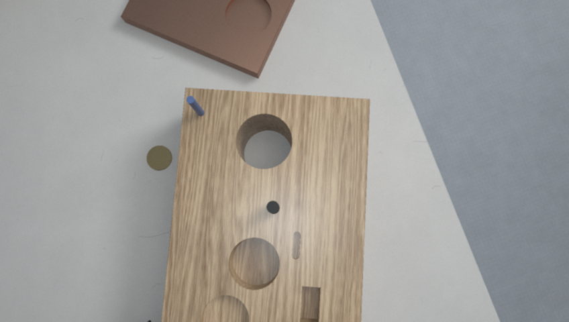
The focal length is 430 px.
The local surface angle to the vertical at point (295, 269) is 90°.
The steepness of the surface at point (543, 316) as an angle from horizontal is 0°.
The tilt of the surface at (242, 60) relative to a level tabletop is 0°.
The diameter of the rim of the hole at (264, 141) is 2 inches.
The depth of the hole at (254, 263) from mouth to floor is 1 inch.
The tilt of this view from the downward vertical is 8°.
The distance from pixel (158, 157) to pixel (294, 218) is 6 inches.
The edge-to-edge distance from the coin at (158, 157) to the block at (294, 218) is 1 inch.
